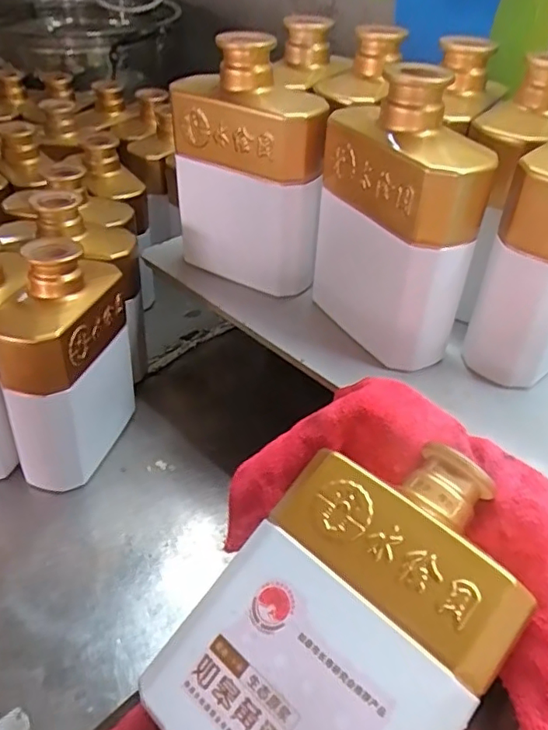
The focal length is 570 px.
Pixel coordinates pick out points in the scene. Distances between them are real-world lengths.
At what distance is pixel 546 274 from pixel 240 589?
0.231 meters

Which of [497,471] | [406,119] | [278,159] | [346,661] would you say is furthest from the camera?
[278,159]

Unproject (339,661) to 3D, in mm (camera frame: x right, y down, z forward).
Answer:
(25, 115, 221)

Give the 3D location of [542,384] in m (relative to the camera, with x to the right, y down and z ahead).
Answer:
(0.173, 0.013, 0.362)

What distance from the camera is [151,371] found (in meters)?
0.528

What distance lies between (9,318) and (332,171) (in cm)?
22.4

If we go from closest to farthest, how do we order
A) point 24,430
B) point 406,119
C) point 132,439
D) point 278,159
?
point 406,119 → point 278,159 → point 24,430 → point 132,439

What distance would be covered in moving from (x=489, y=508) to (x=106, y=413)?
0.293 meters

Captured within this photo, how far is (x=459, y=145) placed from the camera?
0.310 m

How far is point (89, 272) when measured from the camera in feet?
1.324

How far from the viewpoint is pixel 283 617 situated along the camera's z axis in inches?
9.26

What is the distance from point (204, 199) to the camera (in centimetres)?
41.7

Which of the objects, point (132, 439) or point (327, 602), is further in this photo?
point (132, 439)

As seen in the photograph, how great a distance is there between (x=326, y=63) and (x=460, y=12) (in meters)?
0.212

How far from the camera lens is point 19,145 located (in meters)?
0.533

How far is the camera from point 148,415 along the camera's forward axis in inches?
19.18

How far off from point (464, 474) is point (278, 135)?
0.231 m

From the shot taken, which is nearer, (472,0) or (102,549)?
(102,549)

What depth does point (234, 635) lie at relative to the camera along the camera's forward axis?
236 millimetres

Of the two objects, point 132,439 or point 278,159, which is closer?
point 278,159

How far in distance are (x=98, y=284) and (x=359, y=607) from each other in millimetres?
273

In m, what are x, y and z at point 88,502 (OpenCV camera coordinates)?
(-0.133, 0.098, 0.407)

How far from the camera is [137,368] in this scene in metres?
0.494
